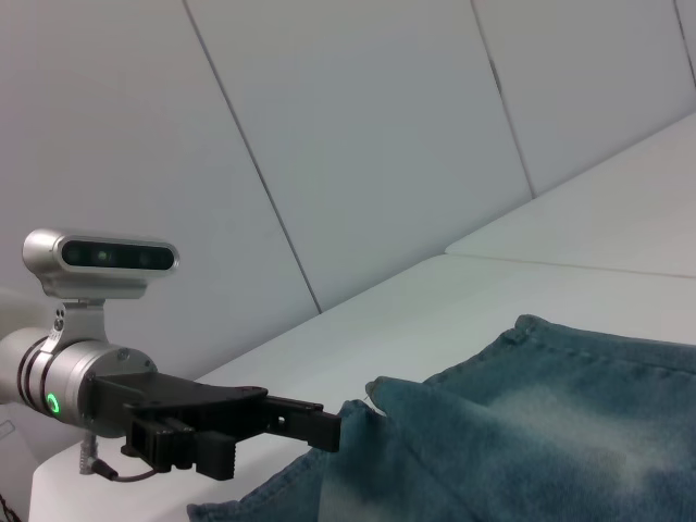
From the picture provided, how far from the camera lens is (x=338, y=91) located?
880 millimetres

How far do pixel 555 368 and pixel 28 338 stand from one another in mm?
386

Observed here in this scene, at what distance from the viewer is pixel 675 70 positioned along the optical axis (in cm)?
111.9

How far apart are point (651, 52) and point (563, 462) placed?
3.069 ft

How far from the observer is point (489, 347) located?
582 mm

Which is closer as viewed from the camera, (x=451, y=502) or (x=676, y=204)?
(x=451, y=502)

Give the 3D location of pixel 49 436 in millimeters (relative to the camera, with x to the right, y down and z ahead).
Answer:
(-360, 205, 784)

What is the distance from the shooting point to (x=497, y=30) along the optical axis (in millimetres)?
969

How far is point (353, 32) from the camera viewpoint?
878mm

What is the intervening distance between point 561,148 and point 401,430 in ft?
2.324

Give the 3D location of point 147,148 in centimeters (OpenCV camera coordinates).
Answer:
(-24.7, -13.6, 79.1)

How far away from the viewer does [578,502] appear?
0.340 metres

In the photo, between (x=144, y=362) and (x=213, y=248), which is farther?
(x=213, y=248)

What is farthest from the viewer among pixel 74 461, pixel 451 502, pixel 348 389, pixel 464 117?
pixel 464 117

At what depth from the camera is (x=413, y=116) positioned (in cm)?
93.2

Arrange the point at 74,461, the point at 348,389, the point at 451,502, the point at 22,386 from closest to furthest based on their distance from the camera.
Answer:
the point at 451,502, the point at 22,386, the point at 348,389, the point at 74,461

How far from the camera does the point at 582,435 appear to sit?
0.416 metres

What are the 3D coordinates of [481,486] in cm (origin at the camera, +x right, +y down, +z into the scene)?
(7.3, 12.9, 38.1)

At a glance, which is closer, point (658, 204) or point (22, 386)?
point (22, 386)

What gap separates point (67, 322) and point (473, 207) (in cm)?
67.0

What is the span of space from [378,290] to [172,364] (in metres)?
0.287

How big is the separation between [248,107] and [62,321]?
45.2 centimetres

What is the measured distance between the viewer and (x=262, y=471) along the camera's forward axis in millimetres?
544
